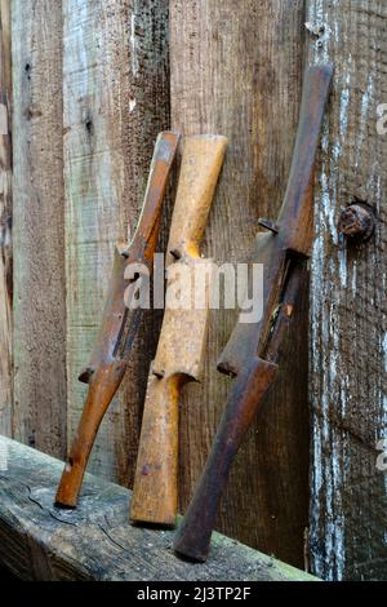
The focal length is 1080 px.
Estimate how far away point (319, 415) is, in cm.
69.2
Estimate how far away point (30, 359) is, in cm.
99.3
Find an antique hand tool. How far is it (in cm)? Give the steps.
Pixel: (271, 328)
Opposite edges: (194, 557), (329, 65)
Size in pixels = sqrt((329 - 194)^2 + (557 - 65)^2) = 510 px
Physical size ≈ 31.5 cm
Distance = focal length * physical size / size in pixels = 1080 * 31.5 / 510 = 66.7 cm
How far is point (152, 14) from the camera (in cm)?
86.0
